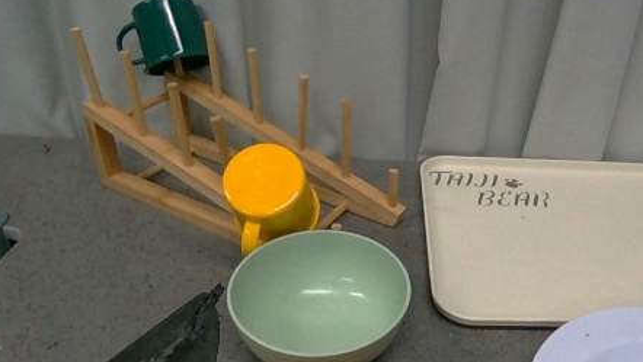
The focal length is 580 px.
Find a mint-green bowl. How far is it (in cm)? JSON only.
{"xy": [317, 298], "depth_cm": 49.0}
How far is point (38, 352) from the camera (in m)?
0.44
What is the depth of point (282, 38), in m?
0.65
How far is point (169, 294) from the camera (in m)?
0.51
